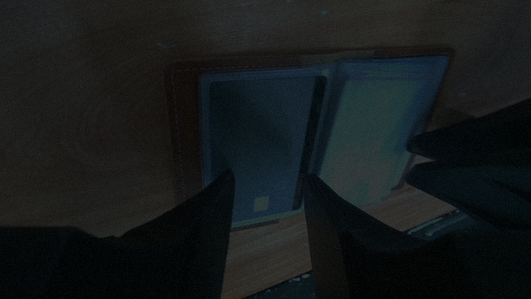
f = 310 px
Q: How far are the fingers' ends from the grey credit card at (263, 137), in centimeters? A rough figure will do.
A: 2 centimetres
